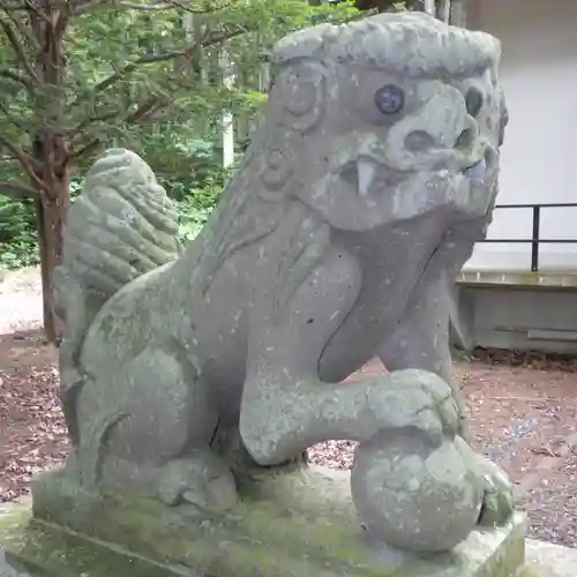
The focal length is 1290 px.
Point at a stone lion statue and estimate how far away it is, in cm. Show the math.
Location: (300, 291)
Endpoints: (162, 499), (466, 32)
Apparent size = sqrt((466 - 162)^2 + (499 - 32)^2) = 557 px
Actual size ≈ 88.0 cm
Distance from the camera = focal length * actual size / apparent size = 1290 * 88.0 / 557 = 203.8 cm
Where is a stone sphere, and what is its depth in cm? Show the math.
Location: (414, 492)
Endpoints: (357, 451), (471, 530)
Apparent size = sqrt((471 - 357)^2 + (530 - 451)^2) = 139 px
Actual size ≈ 21.0 cm
Distance from the camera = focal length * actual size / apparent size = 1290 * 21.0 / 139 = 194.9 cm
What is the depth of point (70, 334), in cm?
242.4
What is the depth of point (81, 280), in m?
2.429
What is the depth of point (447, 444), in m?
1.979
